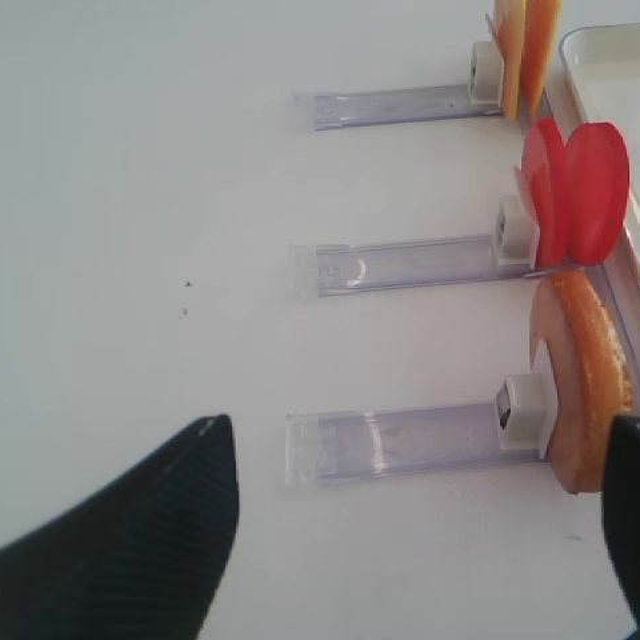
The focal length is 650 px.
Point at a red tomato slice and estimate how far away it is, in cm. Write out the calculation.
Location: (595, 159)
Edge pixels: (597, 123), (597, 263)
Size in the image = 263 - 123 = 140 px
True size ≈ 7.4 cm
Depth = focal length * true size / size in the image = 650 * 7.4 / 140 = 34.4 cm
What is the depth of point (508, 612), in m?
0.285
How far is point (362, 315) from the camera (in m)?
0.377
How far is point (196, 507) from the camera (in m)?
0.100
